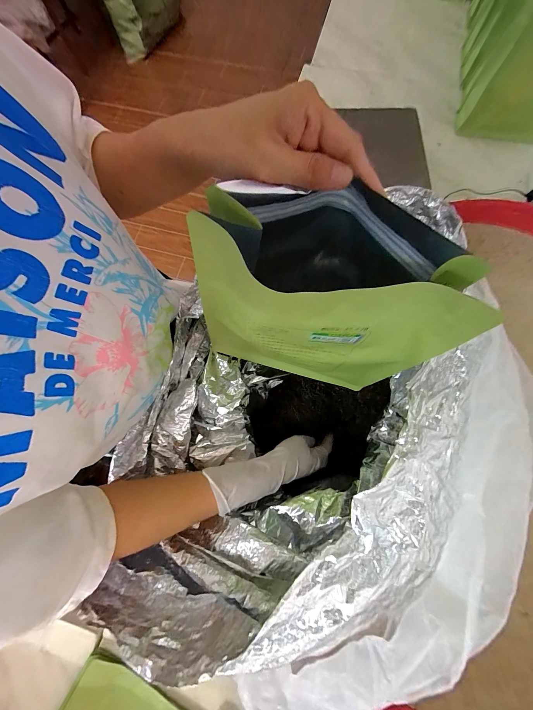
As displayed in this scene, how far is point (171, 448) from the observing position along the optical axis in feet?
1.129

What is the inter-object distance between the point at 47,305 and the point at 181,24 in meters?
2.191

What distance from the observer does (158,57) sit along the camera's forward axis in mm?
1575

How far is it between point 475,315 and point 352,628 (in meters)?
0.255

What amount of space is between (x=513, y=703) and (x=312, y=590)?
0.467m

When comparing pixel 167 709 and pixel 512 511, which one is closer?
pixel 512 511

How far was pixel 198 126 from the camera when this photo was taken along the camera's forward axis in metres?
0.184

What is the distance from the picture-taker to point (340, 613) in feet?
0.582

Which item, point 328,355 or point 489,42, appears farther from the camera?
point 489,42

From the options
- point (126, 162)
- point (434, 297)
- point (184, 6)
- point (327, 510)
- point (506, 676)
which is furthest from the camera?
point (184, 6)

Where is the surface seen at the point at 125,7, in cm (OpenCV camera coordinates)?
(-75.8, -186.8, 135.9)

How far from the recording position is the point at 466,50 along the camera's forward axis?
31.82 inches

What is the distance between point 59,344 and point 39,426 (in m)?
0.059

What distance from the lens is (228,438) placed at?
1.173ft

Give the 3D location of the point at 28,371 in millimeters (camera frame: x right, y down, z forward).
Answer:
(-160, 11, 170)

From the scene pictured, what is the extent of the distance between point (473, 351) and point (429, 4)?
88.2 centimetres

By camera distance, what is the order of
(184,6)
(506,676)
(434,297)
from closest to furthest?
(434,297) < (506,676) < (184,6)

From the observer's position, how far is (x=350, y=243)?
0.756 ft

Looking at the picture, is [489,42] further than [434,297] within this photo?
Yes

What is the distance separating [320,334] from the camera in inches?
8.41

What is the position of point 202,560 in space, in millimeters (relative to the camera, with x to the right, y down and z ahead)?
(-72, 230, 283)

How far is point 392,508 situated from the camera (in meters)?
0.199

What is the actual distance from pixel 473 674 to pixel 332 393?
0.446 metres
